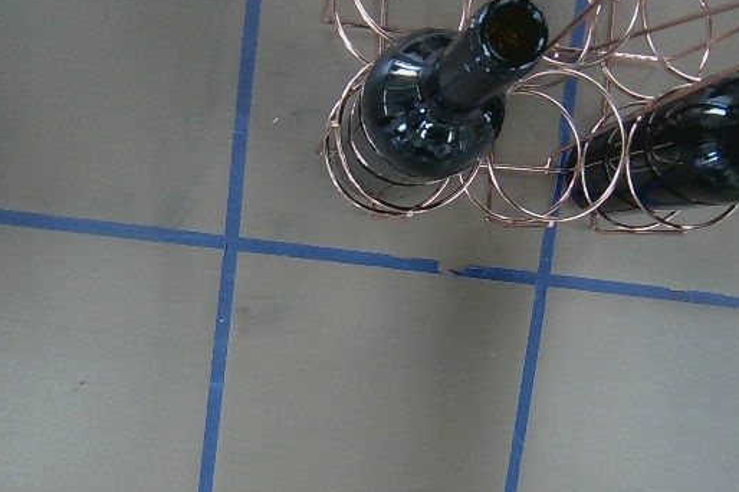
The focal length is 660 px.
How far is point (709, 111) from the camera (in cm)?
35.2
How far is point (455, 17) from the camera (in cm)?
47.9
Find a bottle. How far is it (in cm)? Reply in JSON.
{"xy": [424, 120], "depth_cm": 30.7}
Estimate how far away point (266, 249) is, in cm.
47.8
